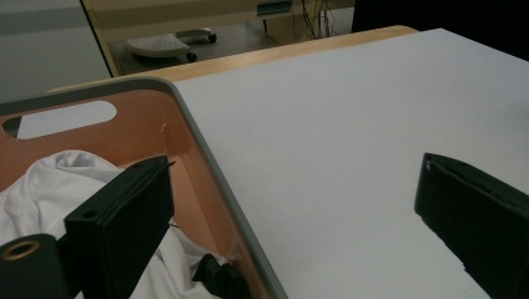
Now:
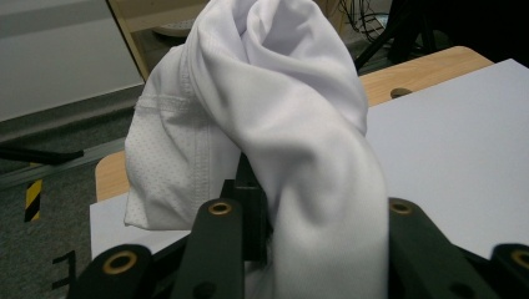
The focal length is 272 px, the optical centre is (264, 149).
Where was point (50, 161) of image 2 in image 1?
hidden
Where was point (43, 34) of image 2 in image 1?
[17, 37]
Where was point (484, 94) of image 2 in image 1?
[418, 47]
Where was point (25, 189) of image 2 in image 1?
out of view
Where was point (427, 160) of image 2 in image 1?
[364, 84]
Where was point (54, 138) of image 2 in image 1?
hidden
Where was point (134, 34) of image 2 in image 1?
[111, 46]
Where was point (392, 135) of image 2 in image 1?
[333, 70]
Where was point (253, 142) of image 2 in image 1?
out of view
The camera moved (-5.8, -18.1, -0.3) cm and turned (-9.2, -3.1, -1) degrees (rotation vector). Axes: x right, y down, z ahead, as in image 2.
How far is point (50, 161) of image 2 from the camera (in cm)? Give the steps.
Match in image 1: hidden, so can't triangulate
Estimated depth ~ 107.5 cm
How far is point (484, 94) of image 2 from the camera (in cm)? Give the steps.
Match in image 1: (418, 47)
Lens distortion: small
Corrected for the turn = (418, 47) rotated by (9.2, 3.1, 1) degrees = (454, -8)
Shift in y = -8 - 94 = -102 px
Pixels from centre = -8 - 149 = -157 px
Depth = (focal length * move down - pixels from centre * move ahead) / shift = (272 * (-18.1) - (-157) * (-0.3)) / (-102) = (-4923.2 - 47.1) / (-102) = -4970.3 / (-102) = 48.7 cm
